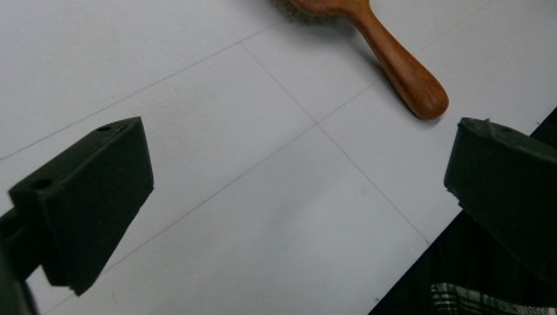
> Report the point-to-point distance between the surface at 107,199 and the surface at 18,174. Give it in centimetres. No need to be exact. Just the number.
15
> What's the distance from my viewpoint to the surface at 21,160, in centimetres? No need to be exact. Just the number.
18
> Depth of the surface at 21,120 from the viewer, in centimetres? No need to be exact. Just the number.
19
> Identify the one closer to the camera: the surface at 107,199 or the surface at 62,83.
surface at 107,199
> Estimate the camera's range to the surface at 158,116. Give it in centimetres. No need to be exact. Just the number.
20
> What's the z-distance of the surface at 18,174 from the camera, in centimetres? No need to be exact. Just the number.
17
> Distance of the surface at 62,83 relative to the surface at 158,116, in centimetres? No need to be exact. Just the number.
7
